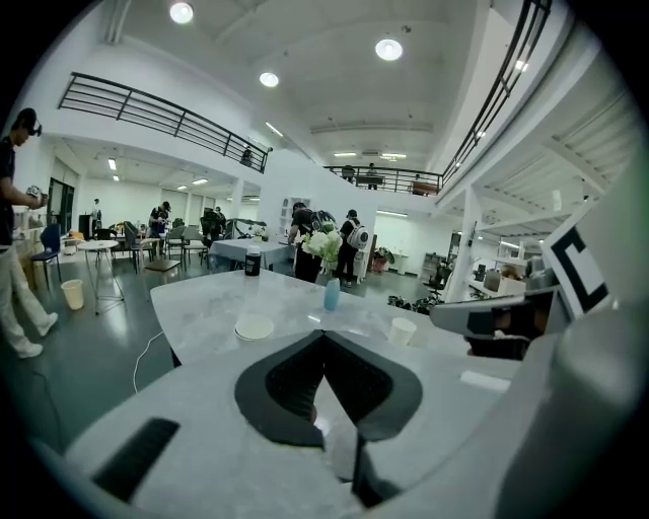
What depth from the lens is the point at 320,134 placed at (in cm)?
595.6

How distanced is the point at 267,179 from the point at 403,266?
5.654 metres

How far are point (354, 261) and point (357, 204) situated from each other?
148.8 centimetres

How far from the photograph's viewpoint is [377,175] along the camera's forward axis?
16.800 feet

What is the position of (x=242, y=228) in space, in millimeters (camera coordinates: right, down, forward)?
(-2210, -735, 3842)

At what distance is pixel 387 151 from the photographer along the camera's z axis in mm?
6190

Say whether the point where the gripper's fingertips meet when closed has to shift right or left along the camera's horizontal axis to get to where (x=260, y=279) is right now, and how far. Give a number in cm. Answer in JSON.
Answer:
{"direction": "left", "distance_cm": 34.3}

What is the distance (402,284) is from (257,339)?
4535mm

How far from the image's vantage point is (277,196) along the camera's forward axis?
4430 mm

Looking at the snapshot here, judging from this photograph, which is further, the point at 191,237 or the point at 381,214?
the point at 381,214

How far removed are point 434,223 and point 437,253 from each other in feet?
3.756

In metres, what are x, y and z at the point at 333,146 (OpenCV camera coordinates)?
(0.424, -5.428, 6.673)

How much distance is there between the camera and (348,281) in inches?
127.36

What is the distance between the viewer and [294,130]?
5.212 m

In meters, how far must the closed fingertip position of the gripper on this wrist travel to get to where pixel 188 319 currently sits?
0.462

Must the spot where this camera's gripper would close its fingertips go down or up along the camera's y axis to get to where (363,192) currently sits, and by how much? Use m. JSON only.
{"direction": "up", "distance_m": 1.840}

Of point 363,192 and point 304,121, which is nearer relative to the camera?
point 363,192

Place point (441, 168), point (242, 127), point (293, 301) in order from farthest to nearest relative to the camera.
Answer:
point (441, 168)
point (242, 127)
point (293, 301)

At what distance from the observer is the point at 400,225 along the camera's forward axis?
5.333 meters

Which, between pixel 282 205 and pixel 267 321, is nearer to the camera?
pixel 267 321

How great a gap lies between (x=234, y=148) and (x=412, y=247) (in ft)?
22.092

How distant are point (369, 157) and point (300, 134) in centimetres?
344.5

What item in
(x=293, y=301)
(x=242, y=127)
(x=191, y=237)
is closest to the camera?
(x=293, y=301)

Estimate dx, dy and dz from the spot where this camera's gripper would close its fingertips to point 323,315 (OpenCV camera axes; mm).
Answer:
(-10, 161, 414)

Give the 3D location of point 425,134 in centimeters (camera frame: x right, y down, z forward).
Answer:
(410.6, -495.8, 459.9)

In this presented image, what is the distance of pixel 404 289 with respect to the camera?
11.805ft

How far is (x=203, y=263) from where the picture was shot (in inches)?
112.97
